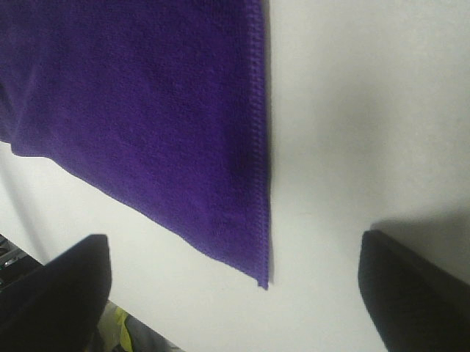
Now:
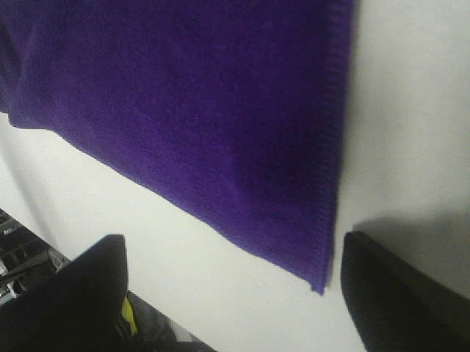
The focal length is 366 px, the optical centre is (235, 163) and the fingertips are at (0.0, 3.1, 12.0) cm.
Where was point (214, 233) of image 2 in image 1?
[184, 243]
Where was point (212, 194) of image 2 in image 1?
[180, 208]
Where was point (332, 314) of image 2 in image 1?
[277, 307]
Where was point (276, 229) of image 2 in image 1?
[229, 235]
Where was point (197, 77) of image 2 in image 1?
[162, 109]
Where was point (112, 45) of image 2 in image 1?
[97, 84]
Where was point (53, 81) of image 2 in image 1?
[50, 113]
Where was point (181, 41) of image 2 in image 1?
[149, 81]
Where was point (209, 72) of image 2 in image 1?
[171, 106]
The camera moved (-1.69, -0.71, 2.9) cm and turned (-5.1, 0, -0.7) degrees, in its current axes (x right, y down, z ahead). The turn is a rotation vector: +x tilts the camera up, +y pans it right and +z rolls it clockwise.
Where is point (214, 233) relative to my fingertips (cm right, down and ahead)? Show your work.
Match in image 1: (184, 243)
Lens distortion: small
Corrected for the turn = (184, 243) rotated by (5.1, 0, 0.7) degrees = (184, 209)
Disparity in x = 184 - 214 = -30 px
Pixels from centre = 184 - 235 = -51 px
Depth = (focal length * move right - pixels from centre * move ahead) / disparity = (366 * (-1.69) - (-51) * 2.9) / (-30) = (-618.54 - (-147.9)) / (-30) = -470.64 / (-30) = 15.7 cm
Right of the camera = (x - centre x) * depth / focal length = (214 - 235) * 15.7 / 366 = -0.9 cm
Down from the camera = (y - centre y) * depth / focal length = (233 - 163) * 15.7 / 366 = 3.0 cm
Offset = (right, down, depth) - fingertips = (-0.9, 3.0, 15.7) - (0.0, 3.1, 12.0) = (-0.9, -0.1, 3.7) cm
Would the fingertips close on that exact spot? no
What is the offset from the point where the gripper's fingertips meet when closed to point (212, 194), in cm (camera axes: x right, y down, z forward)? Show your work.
Match in image 1: (180, 208)
Lens distortion: small
Corrected for the turn = (180, 208) rotated by (5.1, 0, 0.7) degrees = (180, 175)
Disparity in x = 180 - 212 = -32 px
Pixels from centre = 180 - 235 = -55 px
Depth = (focal length * move right - pixels from centre * move ahead) / disparity = (366 * (-1.69) - (-55) * 2.9) / (-32) = (-618.54 - (-159.5)) / (-32) = -459.04 / (-32) = 14.3 cm
Right of the camera = (x - centre x) * depth / focal length = (212 - 235) * 14.3 / 366 = -0.9 cm
Down from the camera = (y - centre y) * depth / focal length = (194 - 163) * 14.3 / 366 = 1.2 cm
Offset = (right, down, depth) - fingertips = (-0.9, 1.2, 14.3) - (0.0, 3.1, 12.0) = (-0.9, -1.9, 2.3) cm
Would the fingertips close on that exact spot? no
